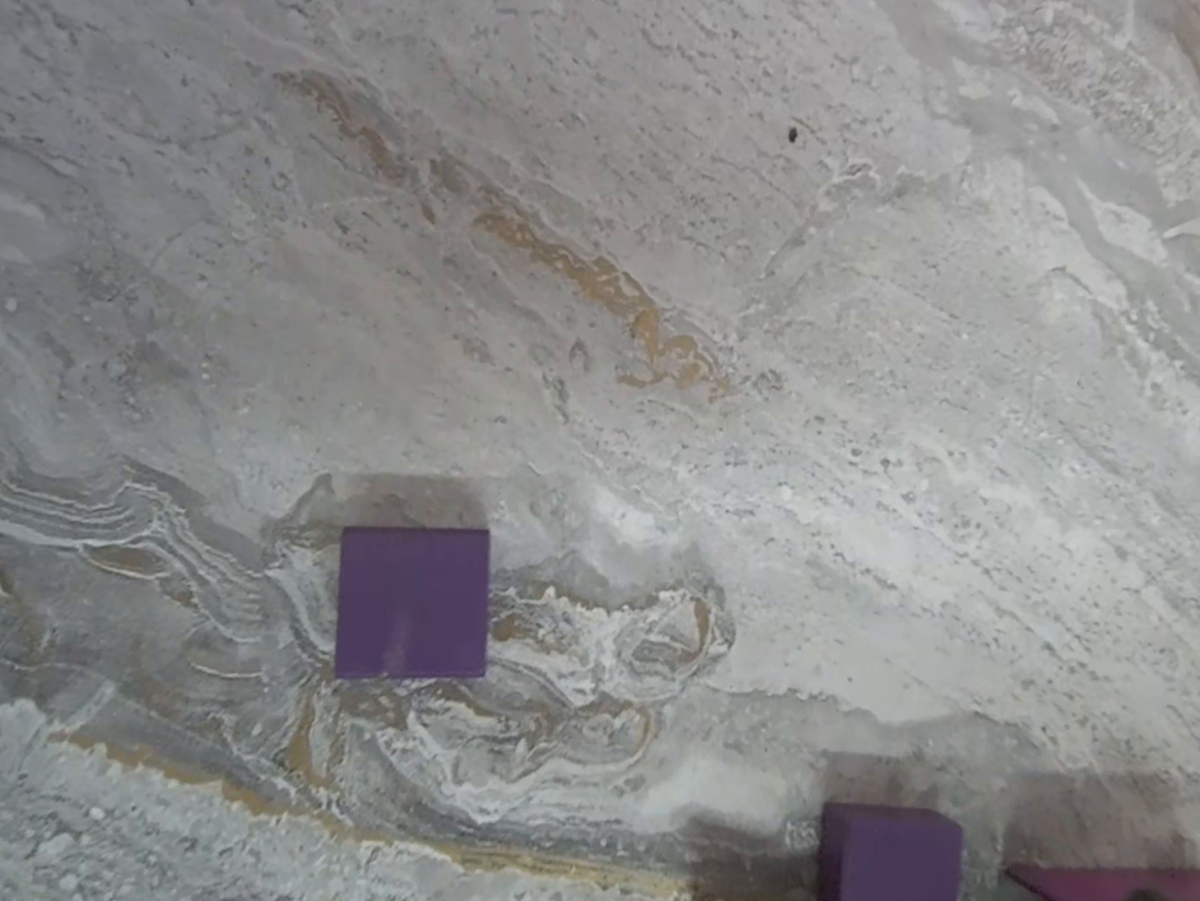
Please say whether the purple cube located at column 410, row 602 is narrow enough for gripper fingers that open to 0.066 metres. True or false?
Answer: true
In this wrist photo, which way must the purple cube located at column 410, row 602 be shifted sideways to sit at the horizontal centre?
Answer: right
